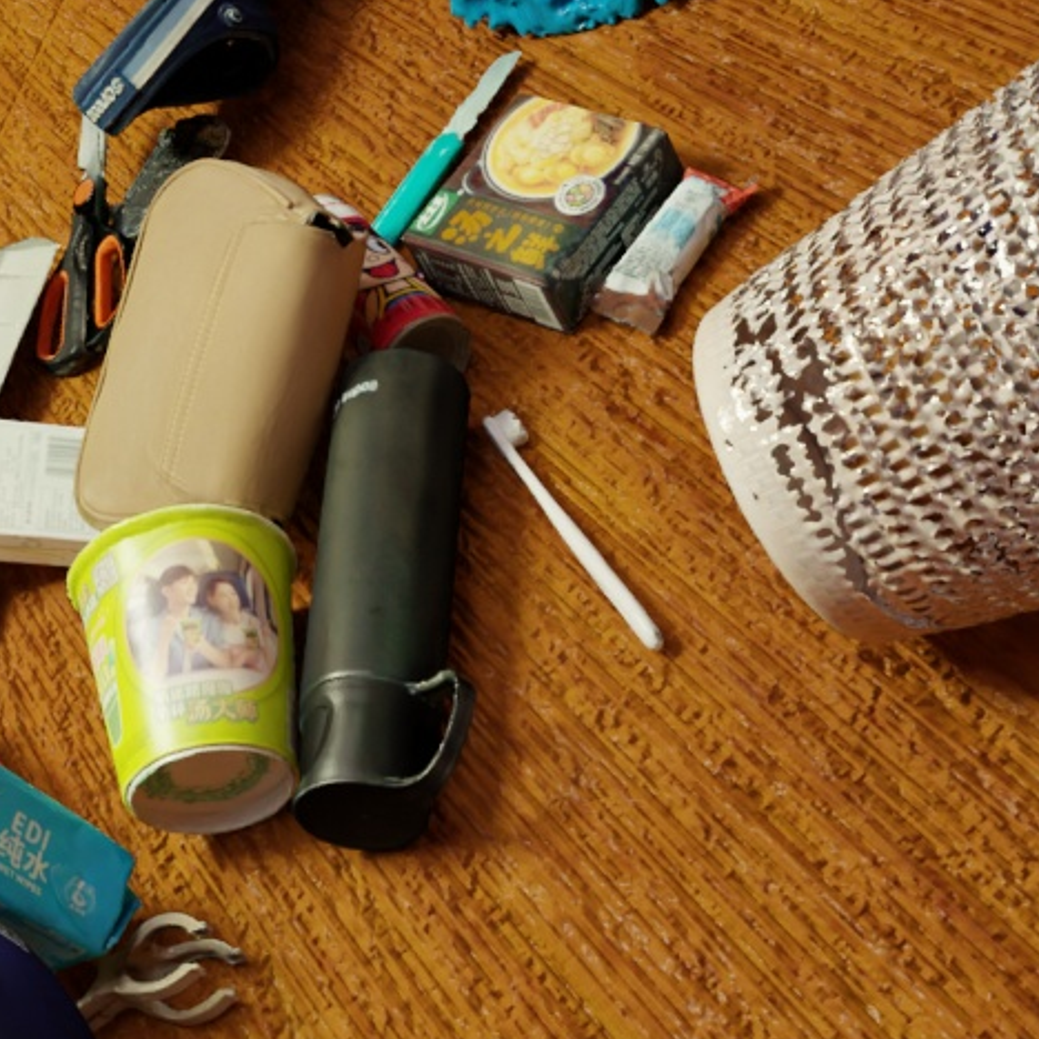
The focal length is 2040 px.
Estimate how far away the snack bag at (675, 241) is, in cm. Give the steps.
Opposite edges: (720, 179), (618, 323)
True size across the line of sight ≈ 8.9 cm
Size in the image = √((720 - 618)² + (323 - 179)²) = 176 px
Distance from the camera = focal length × true size / size in the image = 2040 × 8.9 / 176 = 103.2 cm
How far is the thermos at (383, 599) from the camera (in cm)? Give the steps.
Opposite edges: (414, 348), (373, 852)
True size across the line of sight ≈ 23.3 cm
Size in the image = √((414 - 373)² + (852 - 348)²) = 506 px
Distance from the camera = focal length × true size / size in the image = 2040 × 23.3 / 506 = 93.9 cm
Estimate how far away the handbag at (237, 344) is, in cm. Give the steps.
Opposite edges: (212, 159), (108, 527)
True size across the line of sight ≈ 19.8 cm
Size in the image = √((212 - 108)² + (527 - 159)²) = 382 px
Distance from the camera = focal length × true size / size in the image = 2040 × 19.8 / 382 = 105.7 cm
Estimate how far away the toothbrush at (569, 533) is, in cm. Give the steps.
Opposite edges: (493, 412), (661, 651)
True size across the line of sight ≈ 13.6 cm
Size in the image = √((661 - 493)² + (651 - 412)²) = 292 px
Distance from the camera = focal length × true size / size in the image = 2040 × 13.6 / 292 = 95.0 cm
